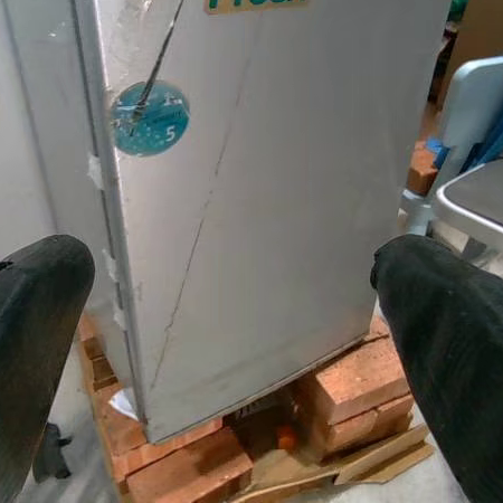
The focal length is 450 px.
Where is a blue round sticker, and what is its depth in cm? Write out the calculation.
Location: (149, 127)
Edge pixels: (112, 123), (189, 112)
Apparent size = sqrt((189 - 112)**2 + (123 - 112)**2) = 78 px
True size ~ 7.4 cm
Distance from the camera = focal length * true size / apparent size = 450 * 7.4 / 78 = 42.7 cm
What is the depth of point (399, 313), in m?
0.092
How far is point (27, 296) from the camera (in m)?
0.072
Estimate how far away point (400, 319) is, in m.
0.091
